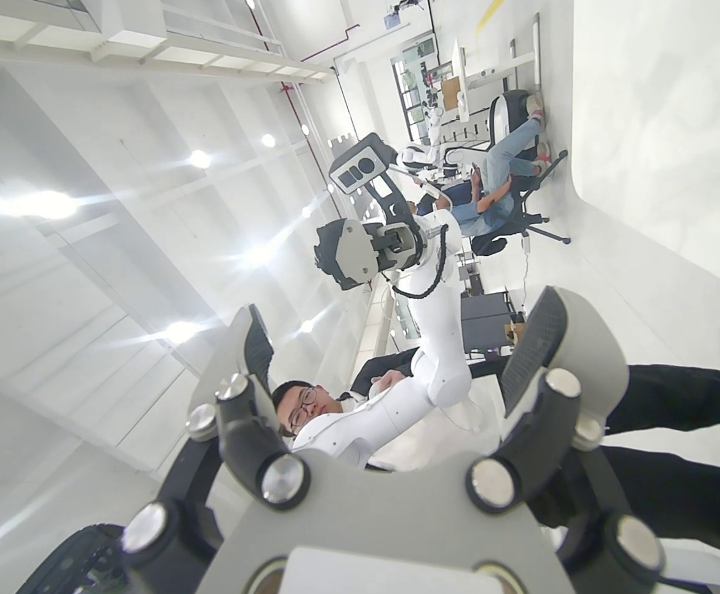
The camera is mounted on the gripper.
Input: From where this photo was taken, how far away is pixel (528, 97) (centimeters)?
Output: 201.4
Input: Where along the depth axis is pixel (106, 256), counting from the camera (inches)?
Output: 158.0
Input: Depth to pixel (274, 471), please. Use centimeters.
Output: 6.1
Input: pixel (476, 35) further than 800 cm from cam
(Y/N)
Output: N
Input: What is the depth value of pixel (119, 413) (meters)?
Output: 4.289
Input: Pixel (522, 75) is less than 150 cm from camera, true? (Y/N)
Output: N
